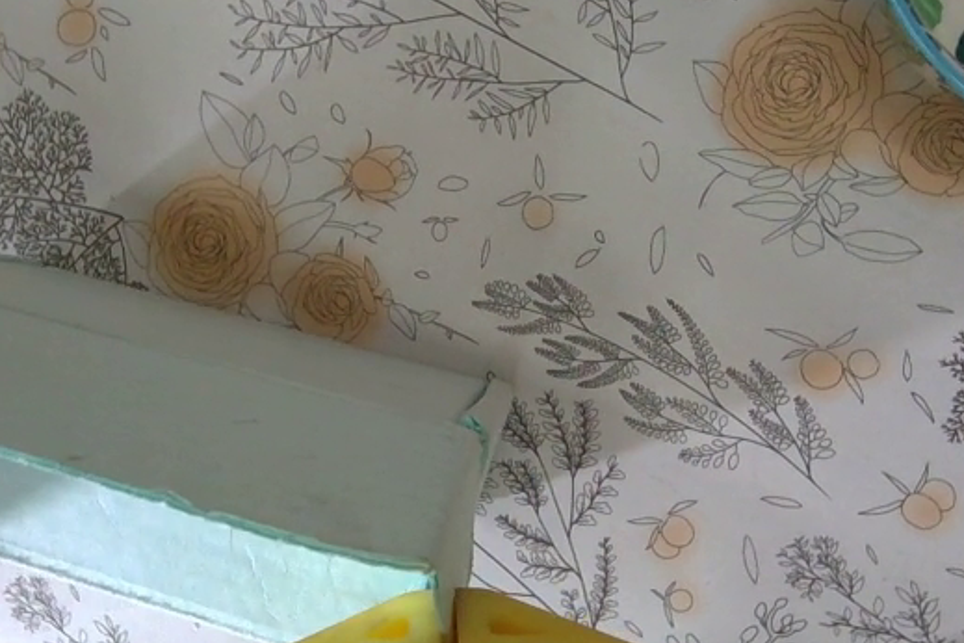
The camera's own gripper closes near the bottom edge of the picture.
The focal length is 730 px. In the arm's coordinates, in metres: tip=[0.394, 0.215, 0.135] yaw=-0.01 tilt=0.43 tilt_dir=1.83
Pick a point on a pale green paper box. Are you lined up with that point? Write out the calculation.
Pale green paper box: at (255, 480)
Going straight down, the gripper lands at: (491, 460)
Gap right in the picture ≈ -0.021 m
Gap up in the picture ≈ 0.022 m, after correcting for the viewing angle (in raw pixels, the point is below the landing spot)
Picture right, in the arm's axes = (cos(yaw), sin(yaw)) = (cos(-0.01), sin(-0.01)) = (1.000, -0.010)
Picture up, in the arm's axes = (-sin(yaw), cos(yaw)) = (0.010, 1.000)
Move = gap right × picture right + gap up × picture up = -0.021 × (1.000, -0.010) + 0.022 × (0.010, 1.000) = (-0.021, 0.022) m
Goal = tip + move = (0.394, 0.215) + (-0.021, 0.022) = (0.373, 0.237) m
Distance to move = √((-0.021)² + 0.022²) = 0.030 m
Lined up (within 0.02 m)? 0.030 ≥ 0.02, so no
